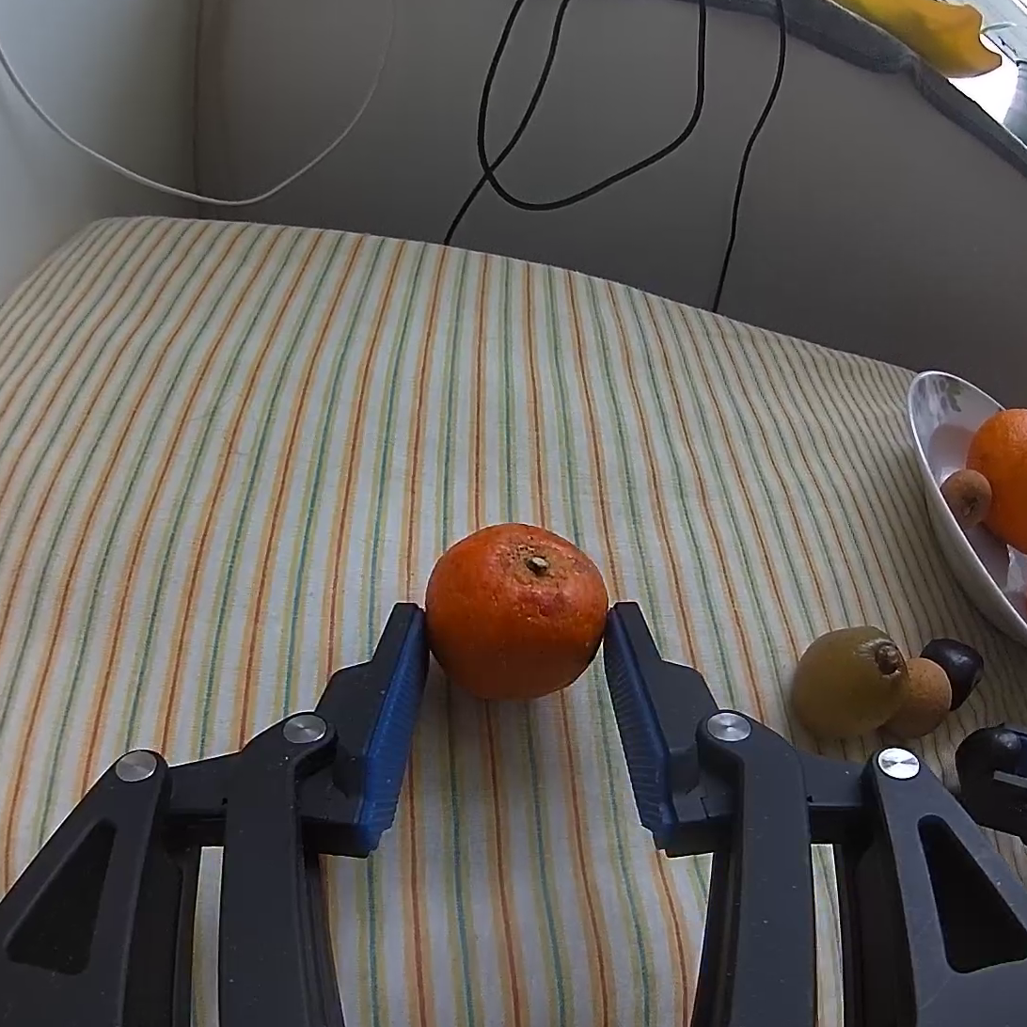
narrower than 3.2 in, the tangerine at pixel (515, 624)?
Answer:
yes
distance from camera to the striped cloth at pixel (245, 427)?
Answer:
about 15.8 cm
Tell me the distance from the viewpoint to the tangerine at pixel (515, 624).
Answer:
about 10.6 cm
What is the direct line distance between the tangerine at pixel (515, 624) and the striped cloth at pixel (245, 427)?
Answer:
about 10.4 cm
